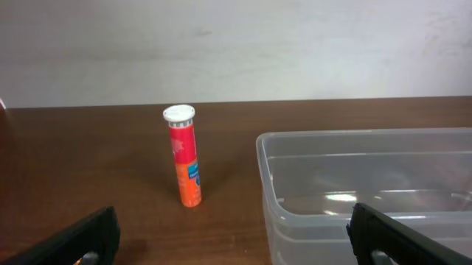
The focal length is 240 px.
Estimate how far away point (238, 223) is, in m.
0.30
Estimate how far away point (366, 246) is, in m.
0.08
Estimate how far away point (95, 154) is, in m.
0.43
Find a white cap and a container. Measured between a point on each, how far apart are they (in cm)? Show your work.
White cap: pixel (179, 113), depth ≈ 26.4 cm
Container: pixel (399, 170), depth ≈ 33.1 cm
Gap in the image plane ≈ 29.9 cm
Depth gap = 33.1 − 26.4 = 6.7 cm
Total distance = √(gap in the image plane² + depth gap²) = √(29.9² + 6.7²) = 30.6 cm
